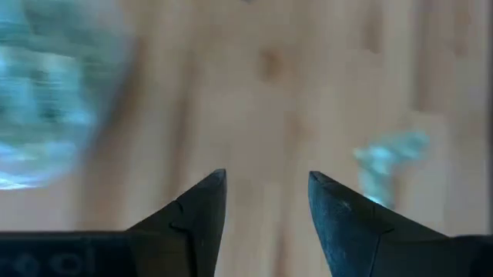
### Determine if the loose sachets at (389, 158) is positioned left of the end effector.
no

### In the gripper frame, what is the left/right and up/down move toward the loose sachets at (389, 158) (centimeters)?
In the gripper frame, pointing the fingers straight at the loose sachets at (389, 158) calls for a shift of 12.7 cm to the right and 4.3 cm down.

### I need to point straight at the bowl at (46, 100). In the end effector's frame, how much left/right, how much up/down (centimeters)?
To line the gripper up with the bowl at (46, 100) in its own frame, it should move 14.9 cm to the left and 2.4 cm up.

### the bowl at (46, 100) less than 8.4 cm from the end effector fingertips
no

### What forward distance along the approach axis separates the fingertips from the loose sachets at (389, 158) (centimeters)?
Counting only the direction the gripper points, the loose sachets at (389, 158) is ahead of the jaw tips by 12.6 cm.

